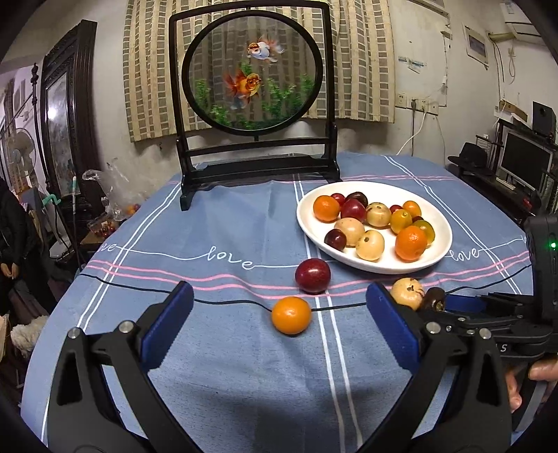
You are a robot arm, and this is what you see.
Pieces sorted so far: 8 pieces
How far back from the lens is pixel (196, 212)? 40.0 centimetres
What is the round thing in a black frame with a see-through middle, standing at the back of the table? It looks like a round decorative screen with goldfish and green plants on it.
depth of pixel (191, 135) 105.3 centimetres
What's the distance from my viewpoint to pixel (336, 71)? 83.3 centimetres
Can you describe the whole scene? A table covered with a blue striped cloth stands in a room, with a white dish of mixed fruit and a few loose pieces of fruit on it. A round decorative screen on a black stand is at the back of the table, in front of a checked curtain. Black gripper parts reach in from the bottom of the view, and there is a monitor off to the right.
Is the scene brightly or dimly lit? The scene is brightly lit.
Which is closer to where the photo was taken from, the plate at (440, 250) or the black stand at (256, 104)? The plate
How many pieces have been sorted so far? So far, 8 pieces have been sorted.
